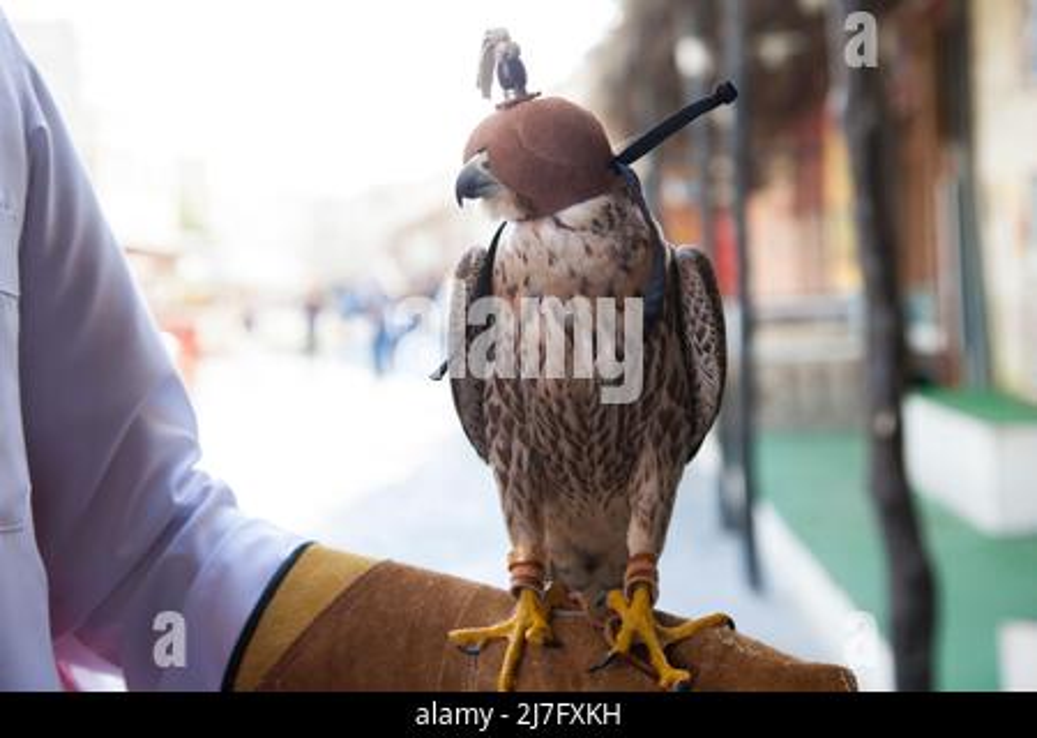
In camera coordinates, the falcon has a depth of 1085 millimetres.
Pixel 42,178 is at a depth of 1275 millimetres.
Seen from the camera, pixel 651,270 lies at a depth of 1070 millimetres.
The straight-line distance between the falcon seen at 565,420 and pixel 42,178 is 461 millimetres.
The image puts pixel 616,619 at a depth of 1117 millimetres.
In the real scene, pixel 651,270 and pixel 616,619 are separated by 229 millimetres, point to point.
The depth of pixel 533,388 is 1087 millimetres.
